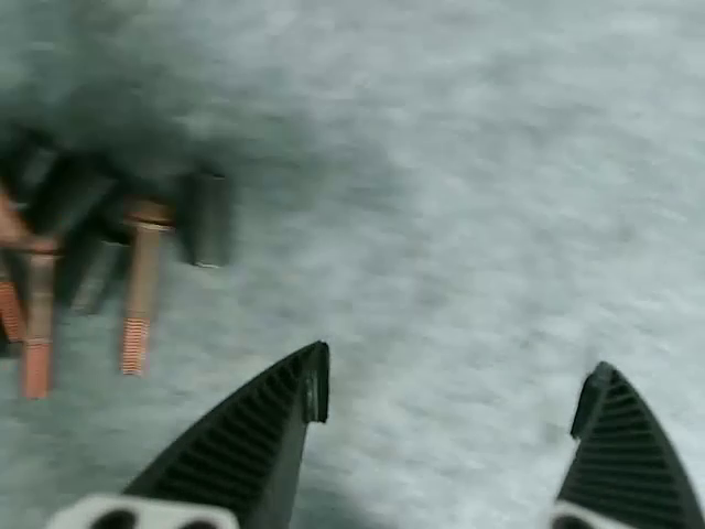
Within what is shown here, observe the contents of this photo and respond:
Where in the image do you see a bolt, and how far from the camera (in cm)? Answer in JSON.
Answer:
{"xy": [141, 289], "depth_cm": 19.7}

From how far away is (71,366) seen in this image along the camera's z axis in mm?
206

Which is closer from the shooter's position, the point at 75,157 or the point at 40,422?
the point at 75,157

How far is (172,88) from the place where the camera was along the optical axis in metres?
0.187

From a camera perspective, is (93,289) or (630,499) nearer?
(630,499)

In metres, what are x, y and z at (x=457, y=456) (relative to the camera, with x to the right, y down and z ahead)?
(0.038, 0.079, 0.205)

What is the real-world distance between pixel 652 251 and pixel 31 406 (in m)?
0.259

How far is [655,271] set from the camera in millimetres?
190

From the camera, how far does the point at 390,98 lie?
0.600 ft

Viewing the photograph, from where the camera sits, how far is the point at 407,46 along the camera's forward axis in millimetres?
180

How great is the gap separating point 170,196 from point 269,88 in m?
0.056

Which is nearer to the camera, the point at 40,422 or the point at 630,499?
the point at 630,499

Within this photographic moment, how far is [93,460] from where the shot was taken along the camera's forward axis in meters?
0.213

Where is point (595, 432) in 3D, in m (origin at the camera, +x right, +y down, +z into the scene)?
(0.043, 0.031, 0.092)

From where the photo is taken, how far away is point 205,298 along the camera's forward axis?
198 millimetres

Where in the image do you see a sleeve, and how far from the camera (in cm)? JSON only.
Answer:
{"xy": [207, 218], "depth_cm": 19.2}

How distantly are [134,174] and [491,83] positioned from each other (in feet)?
0.456

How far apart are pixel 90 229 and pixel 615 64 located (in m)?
0.205

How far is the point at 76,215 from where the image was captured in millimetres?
188
